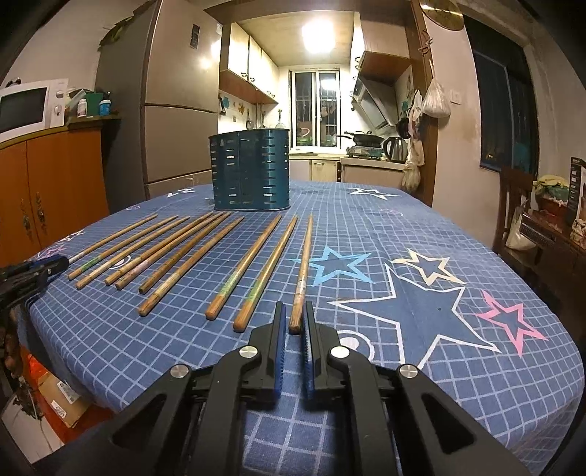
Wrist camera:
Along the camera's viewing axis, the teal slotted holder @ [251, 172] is 36 cm out.
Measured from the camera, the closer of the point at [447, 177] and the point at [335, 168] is the point at [447, 177].
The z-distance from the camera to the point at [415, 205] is 45 cm.
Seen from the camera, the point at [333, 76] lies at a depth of 274 cm.
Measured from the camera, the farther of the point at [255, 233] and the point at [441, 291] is the point at [255, 233].
